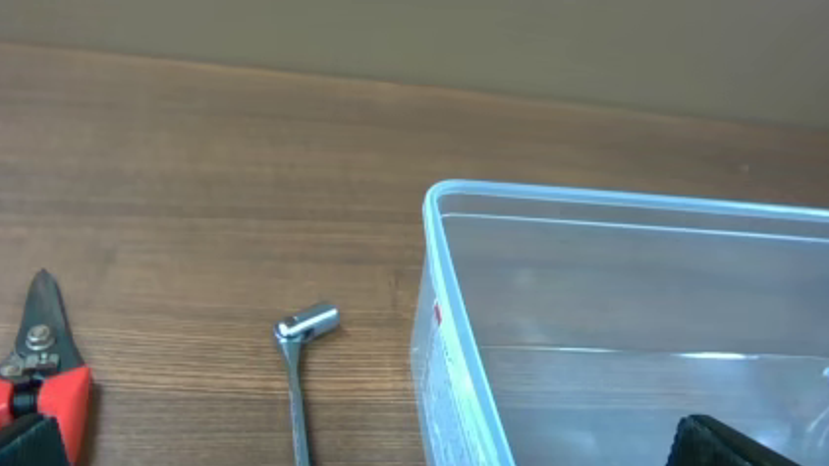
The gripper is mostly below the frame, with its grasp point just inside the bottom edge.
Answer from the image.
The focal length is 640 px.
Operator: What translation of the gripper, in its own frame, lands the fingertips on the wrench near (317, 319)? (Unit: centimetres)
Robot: Move 2.8 centimetres to the left, 11.7 centimetres down and 20.1 centimetres forward.
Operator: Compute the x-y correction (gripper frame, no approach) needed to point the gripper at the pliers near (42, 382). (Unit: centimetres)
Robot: The sideways and vertical offset from the gripper's axis to the pliers near (42, 382) is 14.2 centimetres to the left and 11.1 centimetres down.
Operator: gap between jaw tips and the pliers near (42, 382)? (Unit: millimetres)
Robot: Around 231 millimetres to the pliers near (42, 382).
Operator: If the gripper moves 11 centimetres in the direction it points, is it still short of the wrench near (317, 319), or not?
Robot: Yes.
